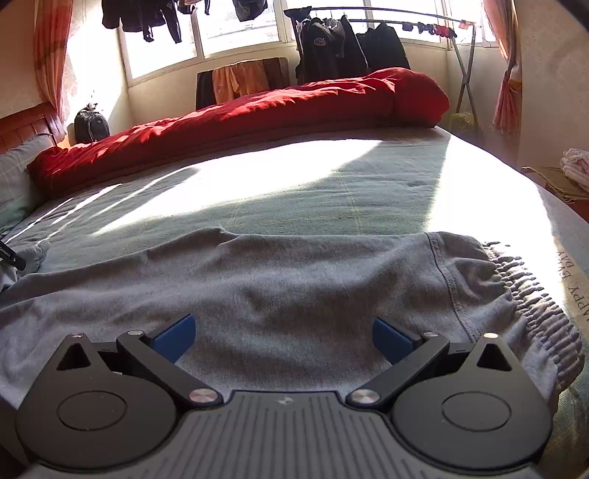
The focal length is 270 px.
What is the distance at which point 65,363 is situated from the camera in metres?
0.06

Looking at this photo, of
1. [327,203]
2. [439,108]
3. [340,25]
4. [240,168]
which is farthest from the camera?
[340,25]

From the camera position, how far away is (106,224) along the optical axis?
1.527 feet

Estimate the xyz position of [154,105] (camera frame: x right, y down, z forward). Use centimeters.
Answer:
(-126.4, -142.3, 214.9)

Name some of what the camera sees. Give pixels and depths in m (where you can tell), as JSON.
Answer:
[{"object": "green checked bed sheet", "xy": [331, 206], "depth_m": 0.347}, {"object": "black bag", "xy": [90, 127], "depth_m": 1.425}, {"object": "red duvet", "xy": [258, 121], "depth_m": 0.750}, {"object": "gathered elastic waistband", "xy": [534, 313]}]

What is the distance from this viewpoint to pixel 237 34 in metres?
1.87

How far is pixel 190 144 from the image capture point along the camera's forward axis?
2.568ft

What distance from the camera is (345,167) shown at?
47.4 centimetres

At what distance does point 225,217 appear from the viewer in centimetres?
36.7

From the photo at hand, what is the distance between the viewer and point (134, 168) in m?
0.82

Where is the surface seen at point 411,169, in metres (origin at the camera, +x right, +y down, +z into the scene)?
(0.230, -0.153, 0.447)

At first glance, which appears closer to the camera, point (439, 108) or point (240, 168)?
point (240, 168)

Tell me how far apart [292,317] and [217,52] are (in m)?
2.62

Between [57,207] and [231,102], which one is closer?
[57,207]

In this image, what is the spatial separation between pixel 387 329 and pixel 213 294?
0.488 ft

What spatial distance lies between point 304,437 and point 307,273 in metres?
0.18

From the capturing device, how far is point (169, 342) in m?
0.10

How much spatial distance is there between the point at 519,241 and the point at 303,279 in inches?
10.61
